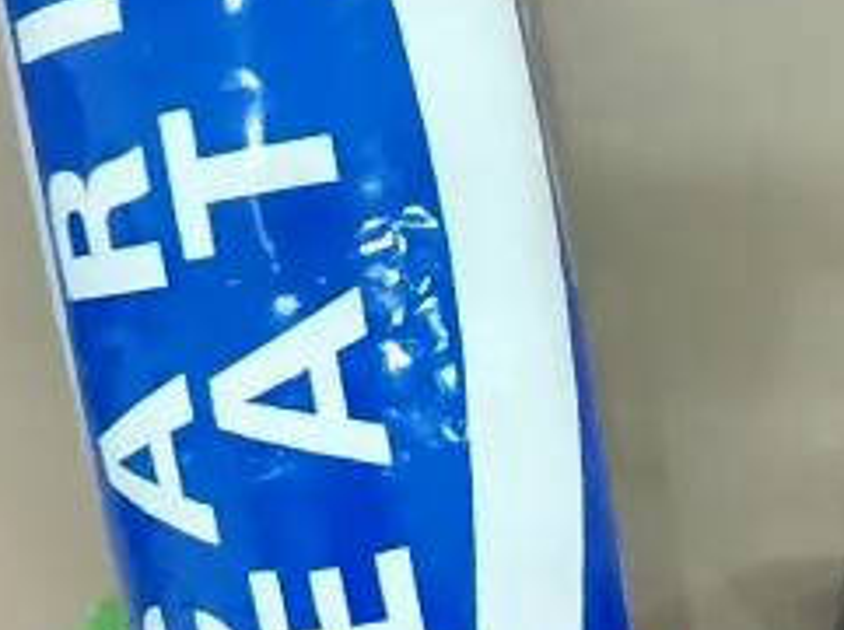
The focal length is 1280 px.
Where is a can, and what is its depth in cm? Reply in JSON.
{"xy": [274, 78], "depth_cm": 9.7}
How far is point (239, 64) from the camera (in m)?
0.10
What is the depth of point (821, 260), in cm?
14.4
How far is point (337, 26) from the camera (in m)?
0.10
